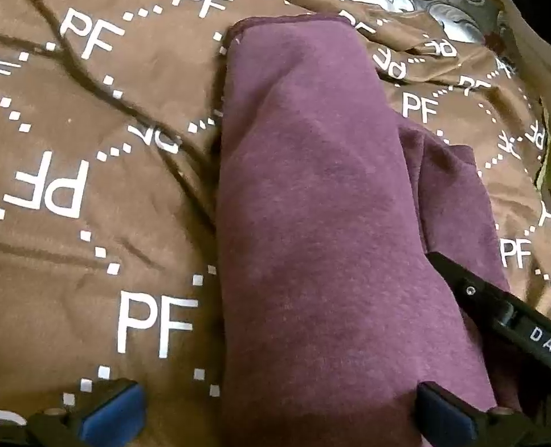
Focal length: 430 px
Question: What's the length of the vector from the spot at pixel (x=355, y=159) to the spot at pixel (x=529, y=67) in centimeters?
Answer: I'd say 49.4 cm.

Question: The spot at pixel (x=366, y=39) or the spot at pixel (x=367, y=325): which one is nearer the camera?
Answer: The spot at pixel (x=367, y=325) is the nearer one.

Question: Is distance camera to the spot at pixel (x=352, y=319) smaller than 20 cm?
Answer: yes

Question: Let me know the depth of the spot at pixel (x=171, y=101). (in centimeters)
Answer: The depth is 19.9 cm.

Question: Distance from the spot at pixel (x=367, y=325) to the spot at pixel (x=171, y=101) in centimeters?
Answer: Just about 14.0 cm.

